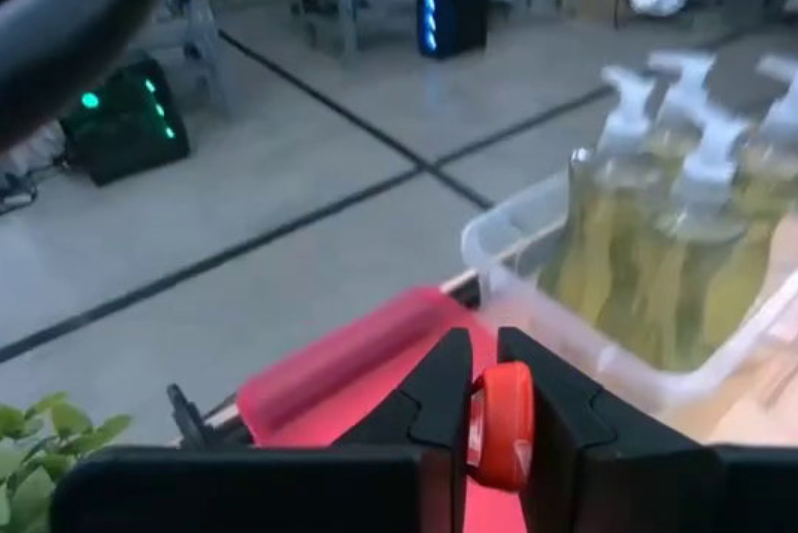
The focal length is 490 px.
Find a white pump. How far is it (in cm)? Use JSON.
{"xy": [791, 115], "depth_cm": 30.8}
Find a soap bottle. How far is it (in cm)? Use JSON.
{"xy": [782, 169], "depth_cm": 31.6}
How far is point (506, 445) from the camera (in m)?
0.075
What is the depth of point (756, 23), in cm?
384.7
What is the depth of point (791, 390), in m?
0.422
